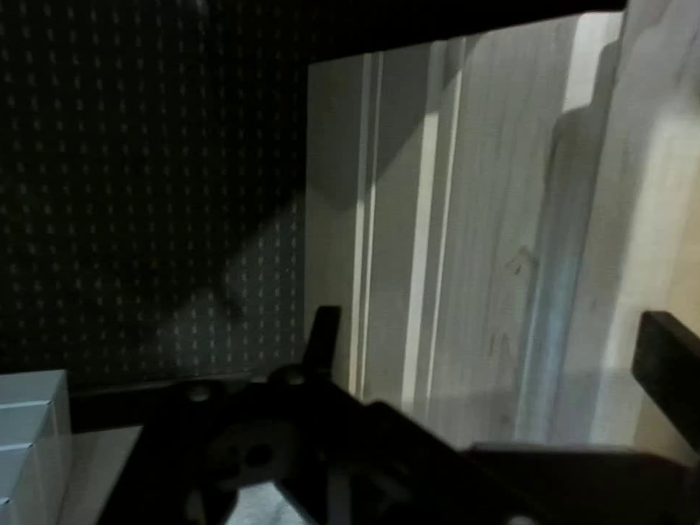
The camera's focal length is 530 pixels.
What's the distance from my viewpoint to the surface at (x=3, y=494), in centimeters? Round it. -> about 45 centimeters
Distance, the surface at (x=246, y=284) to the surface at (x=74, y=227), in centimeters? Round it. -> about 24 centimeters
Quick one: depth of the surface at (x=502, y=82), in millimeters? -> about 257 millimeters
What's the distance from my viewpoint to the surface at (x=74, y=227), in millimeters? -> about 745 millimeters
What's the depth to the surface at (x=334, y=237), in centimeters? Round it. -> about 59 centimeters
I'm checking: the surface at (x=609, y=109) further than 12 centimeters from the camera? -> yes
